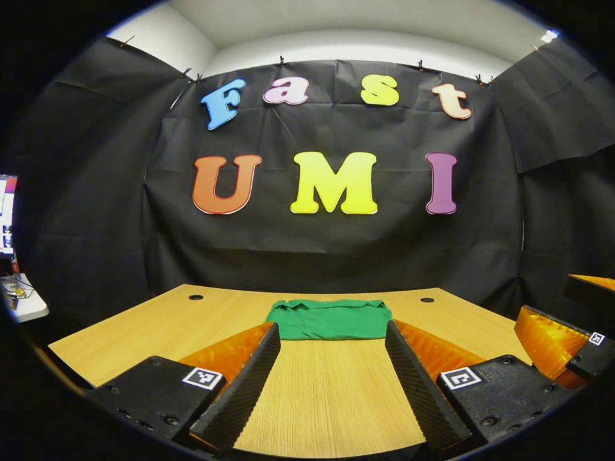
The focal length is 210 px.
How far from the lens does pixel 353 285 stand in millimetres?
757

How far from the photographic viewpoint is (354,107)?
2.361 ft

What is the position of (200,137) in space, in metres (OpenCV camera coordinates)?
(-0.522, -0.484, 0.776)

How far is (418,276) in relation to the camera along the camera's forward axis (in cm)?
71.8

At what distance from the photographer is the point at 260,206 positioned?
0.773 m

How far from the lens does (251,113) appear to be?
76.9 cm

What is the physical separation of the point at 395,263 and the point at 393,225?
0.171 m

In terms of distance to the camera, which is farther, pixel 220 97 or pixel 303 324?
pixel 220 97

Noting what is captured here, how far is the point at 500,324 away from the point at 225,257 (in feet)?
3.161

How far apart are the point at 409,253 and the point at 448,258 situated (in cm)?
17.8

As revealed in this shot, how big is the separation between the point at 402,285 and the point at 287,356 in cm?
58.3

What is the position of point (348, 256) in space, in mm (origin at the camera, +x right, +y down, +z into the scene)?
(151, 111, 750)

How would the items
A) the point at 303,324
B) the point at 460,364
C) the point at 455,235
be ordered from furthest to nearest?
the point at 455,235, the point at 303,324, the point at 460,364

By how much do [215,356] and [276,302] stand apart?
1.999 ft

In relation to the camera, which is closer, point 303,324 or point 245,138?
point 303,324

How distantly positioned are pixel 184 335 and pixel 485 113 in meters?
1.428

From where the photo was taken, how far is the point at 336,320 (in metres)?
0.503

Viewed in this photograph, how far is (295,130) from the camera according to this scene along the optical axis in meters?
0.752

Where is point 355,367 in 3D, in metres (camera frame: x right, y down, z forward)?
(0.075, 0.284, 0.290)

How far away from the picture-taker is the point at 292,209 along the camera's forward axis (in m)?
0.764

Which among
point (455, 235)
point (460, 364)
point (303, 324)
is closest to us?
point (460, 364)

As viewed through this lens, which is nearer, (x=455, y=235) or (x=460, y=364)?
(x=460, y=364)

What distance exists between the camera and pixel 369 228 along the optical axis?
2.414ft
